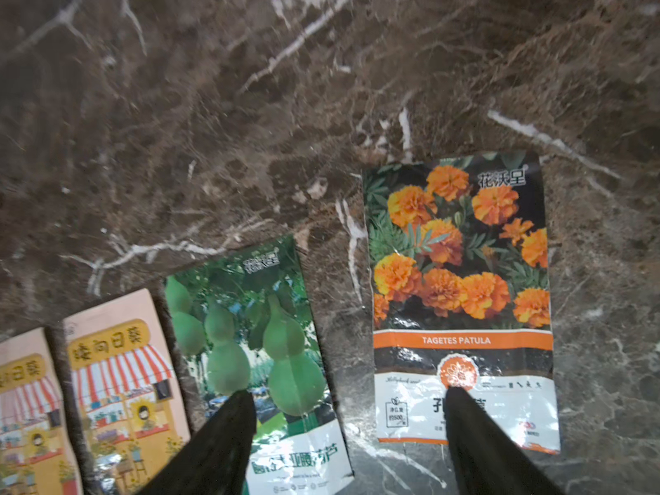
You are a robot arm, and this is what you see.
Vertical direction of the pink-orange shopfront seed packet at <128, 396> from the glossy green gourd-print seed packet at <238, 301> in the frame: down
The horizontal direction the marigold packet at <455, 213> must move in the image to reach the glossy green gourd-print seed packet at <238, 301> is left.
Decreasing the gripper's distance from the pink-orange shopfront seed packet at <128, 396> requires a lateral move to the left.
Sliding the marigold packet at <455, 213> over to the glossy green gourd-print seed packet at <238, 301> would move it in the image in this vertical direction: down.
